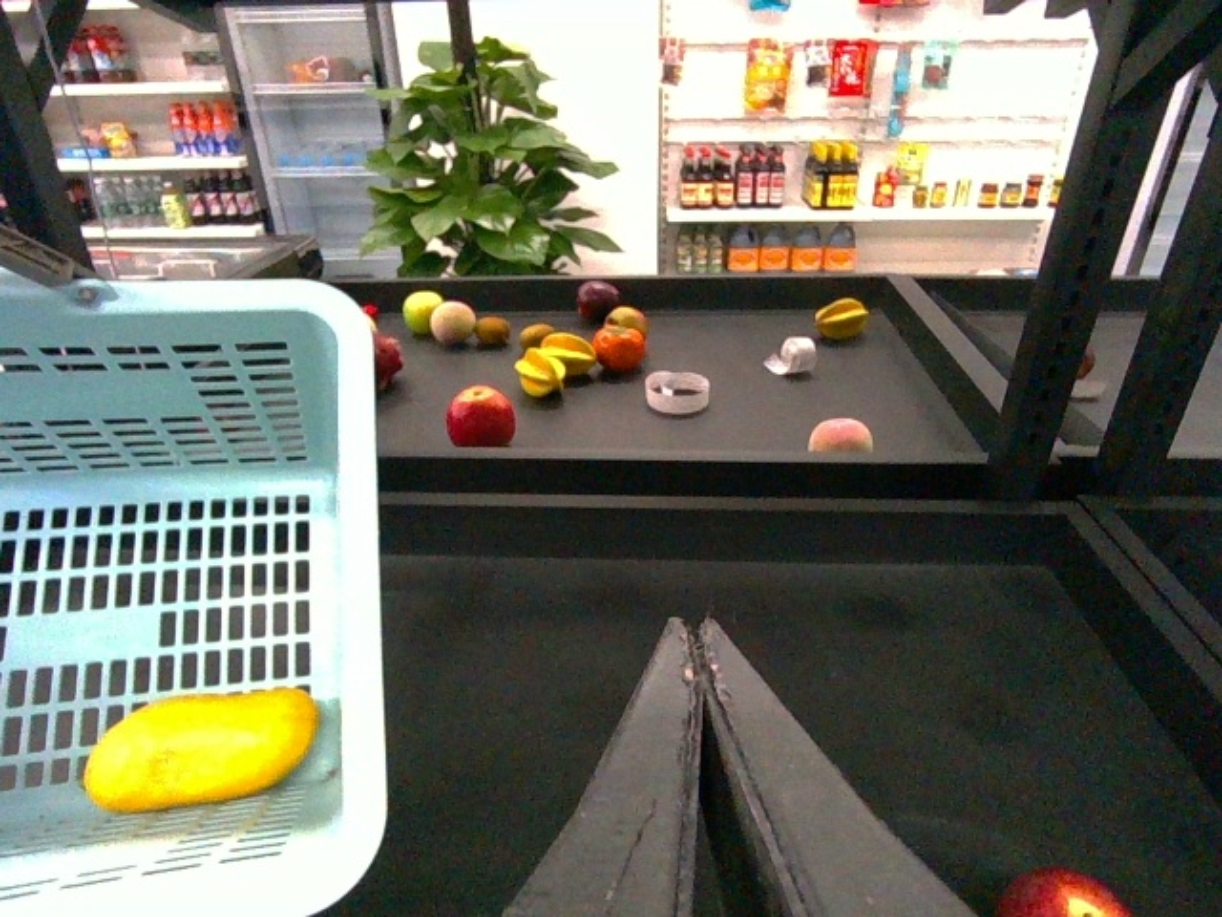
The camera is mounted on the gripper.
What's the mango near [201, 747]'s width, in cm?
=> I'd estimate 6.2 centimetres.
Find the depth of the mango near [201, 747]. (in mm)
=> 419 millimetres or so.
